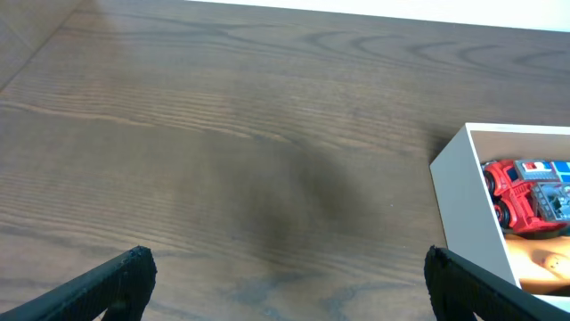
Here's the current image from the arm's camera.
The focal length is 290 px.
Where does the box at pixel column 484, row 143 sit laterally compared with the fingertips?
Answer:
Right 243 mm
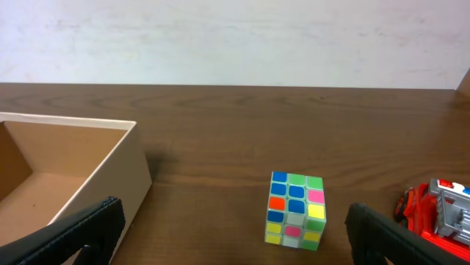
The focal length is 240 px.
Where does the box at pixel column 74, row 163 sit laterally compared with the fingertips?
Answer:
Left 214 mm
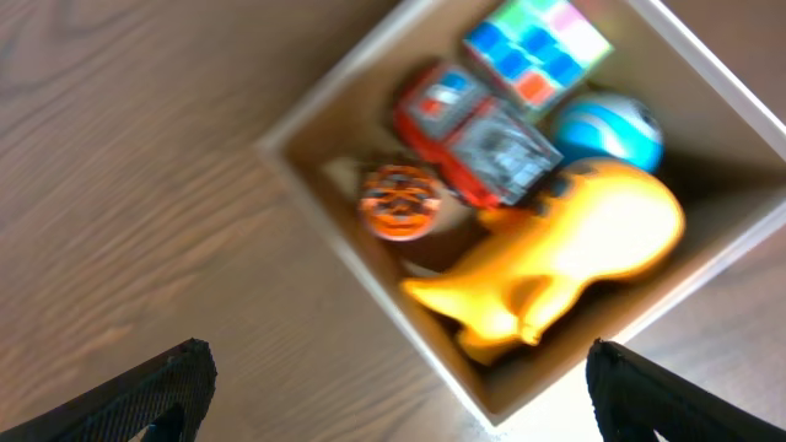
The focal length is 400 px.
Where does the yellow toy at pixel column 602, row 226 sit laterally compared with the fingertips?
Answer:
Right 104 mm
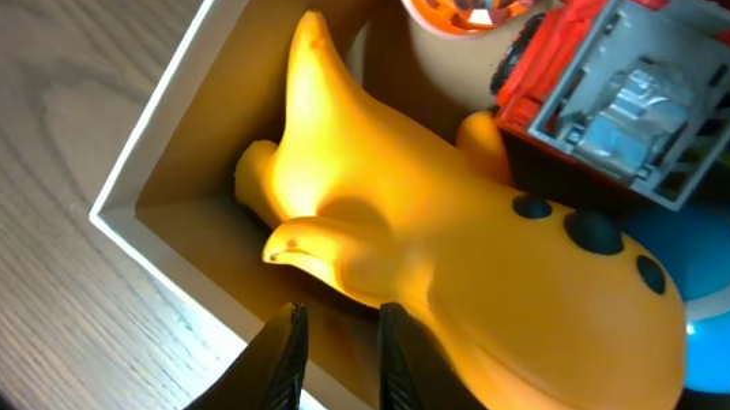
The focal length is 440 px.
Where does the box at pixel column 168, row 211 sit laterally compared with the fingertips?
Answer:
Left 52 mm
